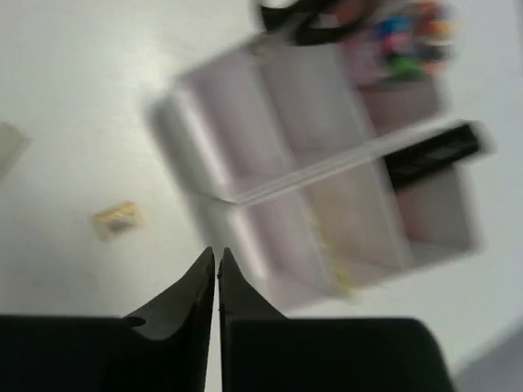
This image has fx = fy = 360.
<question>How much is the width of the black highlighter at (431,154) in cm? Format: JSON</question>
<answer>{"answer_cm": 2.4}</answer>
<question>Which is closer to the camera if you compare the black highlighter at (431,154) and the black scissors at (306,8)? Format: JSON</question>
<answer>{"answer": "black scissors"}</answer>
